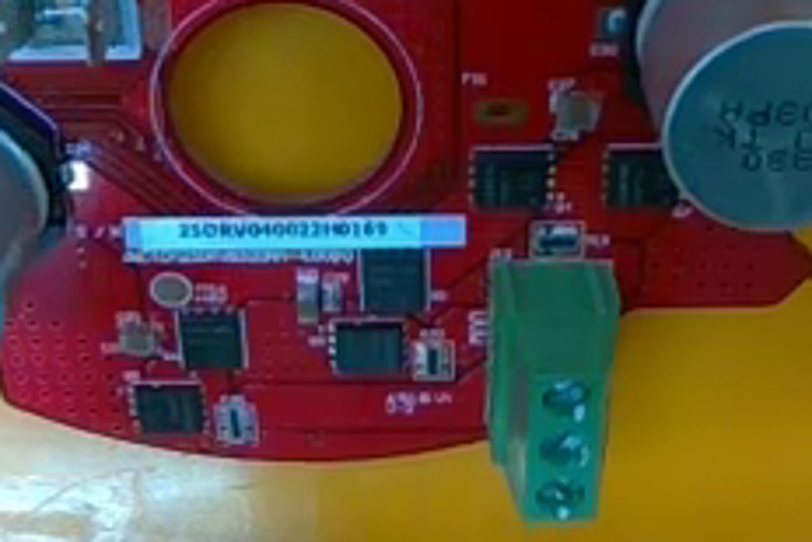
Question: what length is the green connector
Answer in millimeters.
Answer: 21

